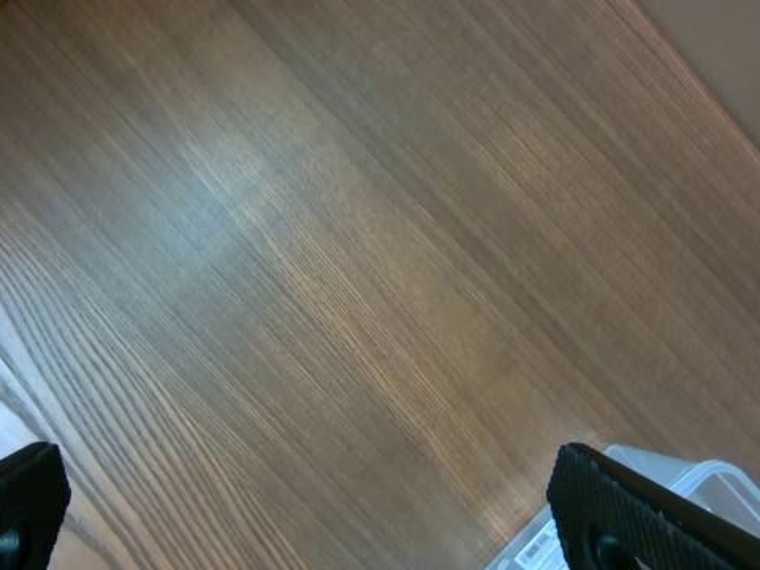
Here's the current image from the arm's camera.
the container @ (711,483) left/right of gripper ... right
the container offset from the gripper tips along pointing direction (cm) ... 15.8
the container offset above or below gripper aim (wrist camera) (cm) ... down 17.5
